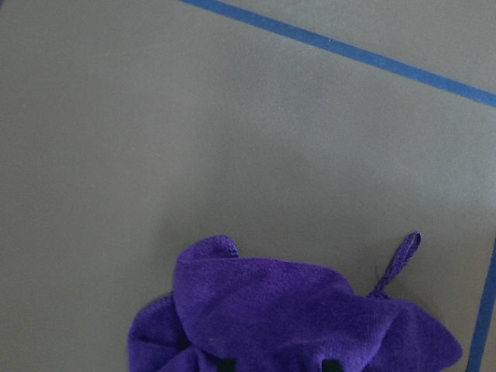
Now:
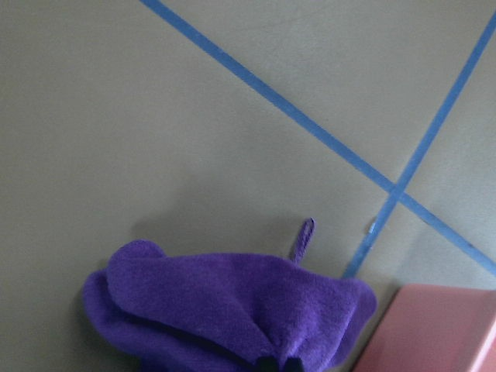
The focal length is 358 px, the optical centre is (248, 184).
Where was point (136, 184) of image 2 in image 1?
[252, 187]
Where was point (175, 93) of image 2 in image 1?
[261, 85]
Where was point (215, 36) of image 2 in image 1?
[281, 13]
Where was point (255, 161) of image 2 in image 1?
[363, 128]
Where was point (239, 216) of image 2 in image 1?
[366, 190]
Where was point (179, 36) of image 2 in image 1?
[246, 26]
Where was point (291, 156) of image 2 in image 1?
[399, 111]
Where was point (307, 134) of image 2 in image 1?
[409, 82]
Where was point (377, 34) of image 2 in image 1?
out of view
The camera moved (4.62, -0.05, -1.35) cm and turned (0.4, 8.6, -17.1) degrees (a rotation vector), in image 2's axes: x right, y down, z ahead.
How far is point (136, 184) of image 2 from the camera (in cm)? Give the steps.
In image 1: (252, 187)
Lens distortion: small
With the camera's turn undone = (252, 187) rotated by (-0.4, -8.6, 17.1) degrees = (197, 183)
Disparity in x = 197 − 136 = 61 px
Pixels from centre = 197 − 248 = -51 px
Depth = (focal length × move right − pixels from centre × move ahead) / disparity = (358 × 4.62 − (-51) × (-1.35)) / 61 = (1653.96 − 68.85) / 61 = 1585.11 / 61 = 26.0 cm
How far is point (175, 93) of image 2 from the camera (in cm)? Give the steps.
In image 1: (261, 85)
Lens distortion: small
With the camera's turn undone = (261, 85) rotated by (-0.4, -8.6, 17.1) degrees = (236, 88)
Disparity in x = 236 − 175 = 61 px
Pixels from centre = 236 − 248 = -12 px
Depth = (focal length × move right − pixels from centre × move ahead) / disparity = (358 × 4.62 − (-12) × (-1.35)) / 61 = (1653.96 − 16.2) / 61 = 1637.76 / 61 = 26.8 cm
